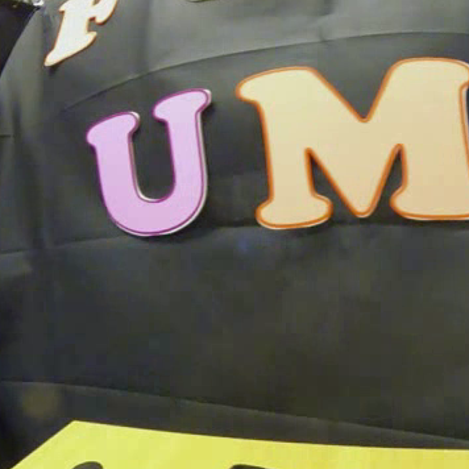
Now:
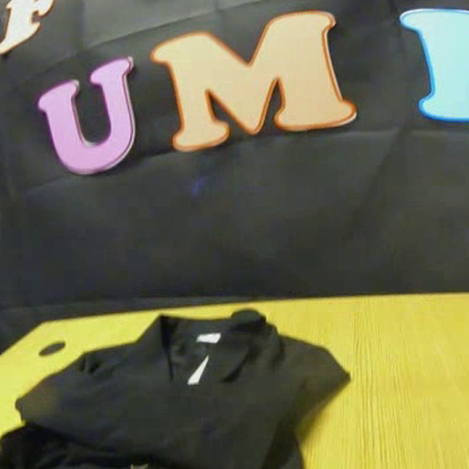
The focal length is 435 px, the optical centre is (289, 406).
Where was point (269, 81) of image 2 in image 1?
[389, 146]
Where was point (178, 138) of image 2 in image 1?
[264, 211]
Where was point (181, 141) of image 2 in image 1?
[267, 215]
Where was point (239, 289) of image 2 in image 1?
[318, 409]
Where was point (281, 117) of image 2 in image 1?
[399, 200]
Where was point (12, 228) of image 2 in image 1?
[45, 288]
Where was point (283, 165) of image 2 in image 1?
[393, 263]
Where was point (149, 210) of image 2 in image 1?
[216, 296]
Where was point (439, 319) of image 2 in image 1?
out of view
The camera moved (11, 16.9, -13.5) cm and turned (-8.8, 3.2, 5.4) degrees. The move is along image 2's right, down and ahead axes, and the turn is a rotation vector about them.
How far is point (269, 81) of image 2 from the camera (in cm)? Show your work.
Match in image 1: (389, 146)
Lens distortion: too large to triangulate
Estimated depth ≈ 59.2 cm
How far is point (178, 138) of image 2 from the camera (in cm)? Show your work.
Match in image 1: (264, 211)
Lens distortion: too large to triangulate
Estimated depth ≈ 70.7 cm
